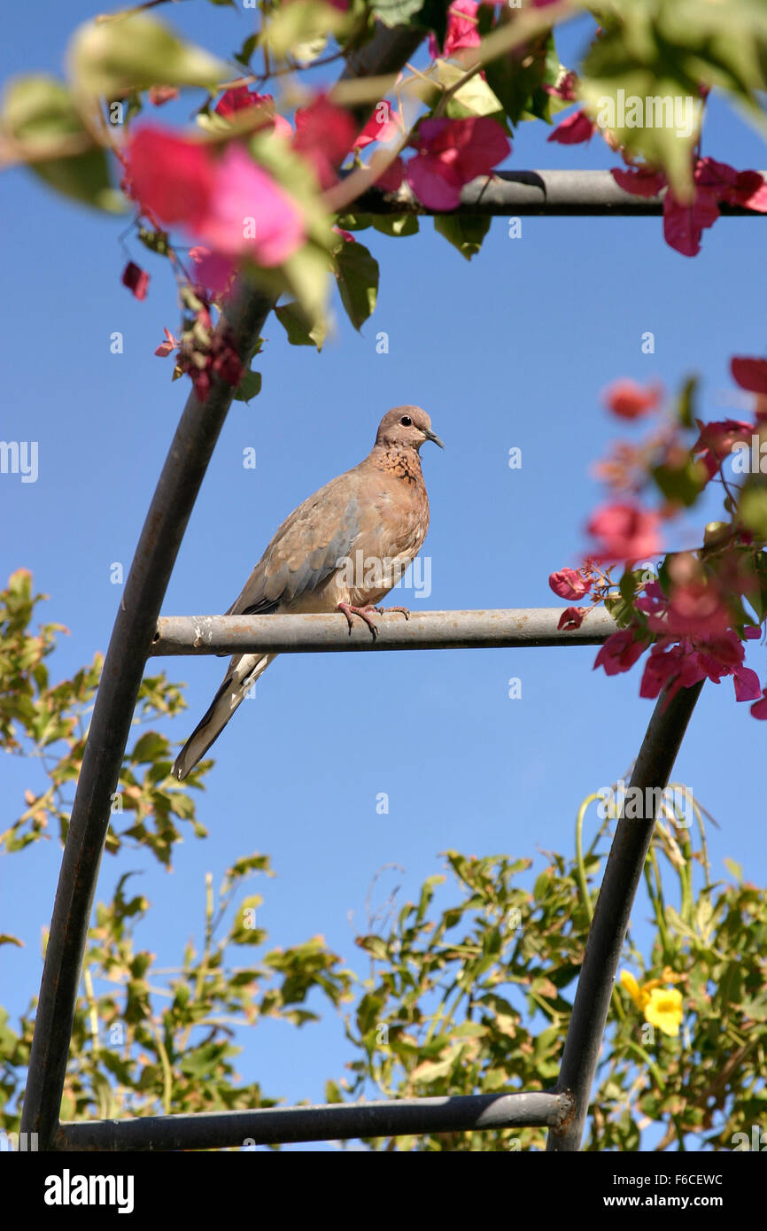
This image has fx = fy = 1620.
Which sits further from the lens, the metal pipe at 125,690 or the spot at pixel 459,145?

the metal pipe at 125,690

Please compute the straight-line distance between the metal frame at 322,639 and the horizontal metal bar at 318,1121. Report lengths in centimeters. Round it. Don't use digits.

twenty-nine centimetres

How far back from the lens is the metal frame at 322,639? Report lengths in centimeters. Round it. Don't use digits.

eighty-five centimetres

